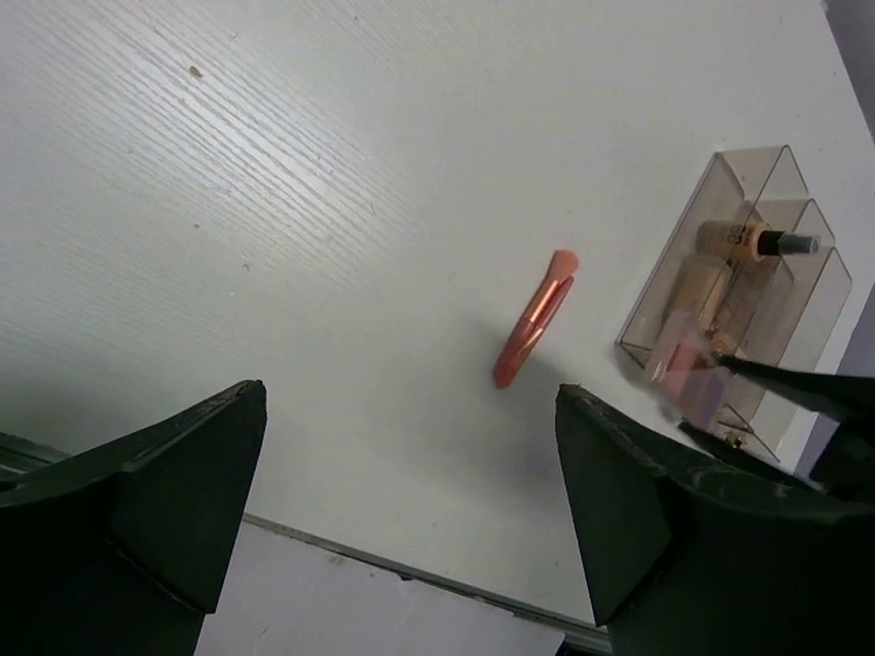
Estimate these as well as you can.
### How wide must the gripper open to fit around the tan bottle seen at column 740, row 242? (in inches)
Best guess: 1.4 in.

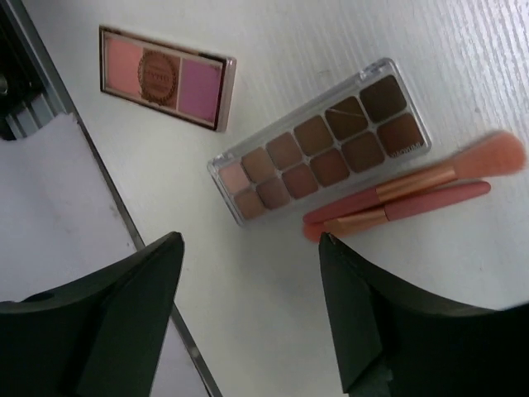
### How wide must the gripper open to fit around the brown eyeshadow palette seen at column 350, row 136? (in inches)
Best guess: 2.1 in.

